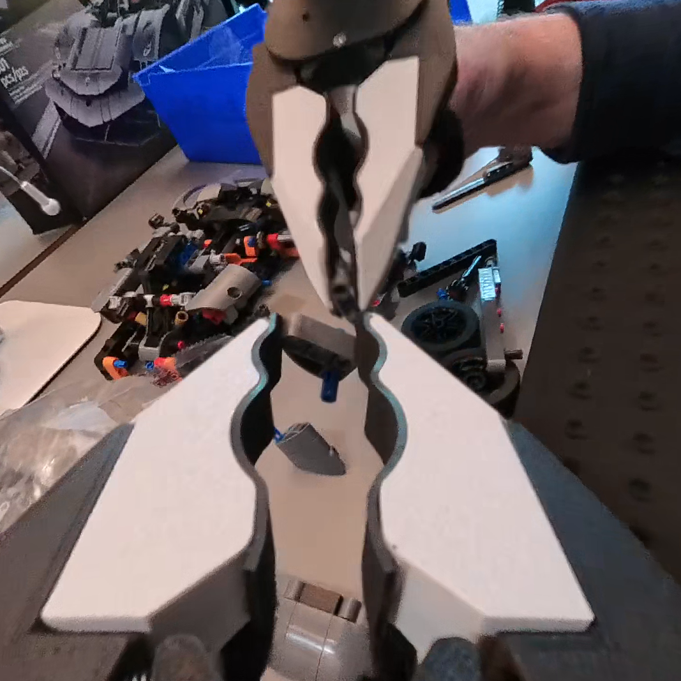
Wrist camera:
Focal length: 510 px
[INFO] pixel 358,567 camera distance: 0.212 meters
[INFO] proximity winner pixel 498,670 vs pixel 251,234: pixel 498,670
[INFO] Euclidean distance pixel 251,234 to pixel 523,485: 0.336 meters
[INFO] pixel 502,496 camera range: 0.079 meters
